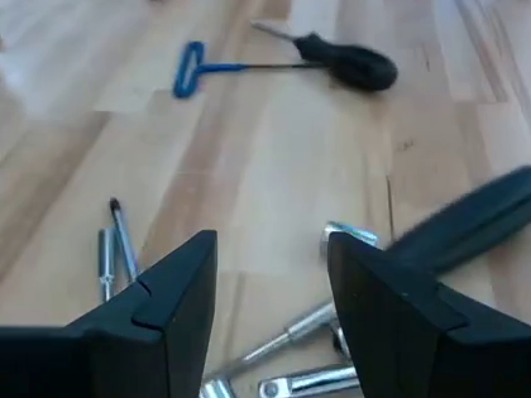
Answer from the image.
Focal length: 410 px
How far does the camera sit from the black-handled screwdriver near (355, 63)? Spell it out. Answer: thirty centimetres
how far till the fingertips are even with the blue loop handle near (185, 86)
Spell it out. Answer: twenty-four centimetres
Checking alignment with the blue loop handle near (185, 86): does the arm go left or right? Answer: left
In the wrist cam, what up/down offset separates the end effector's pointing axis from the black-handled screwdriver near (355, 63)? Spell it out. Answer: up: three centimetres
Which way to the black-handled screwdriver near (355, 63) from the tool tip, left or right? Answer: right
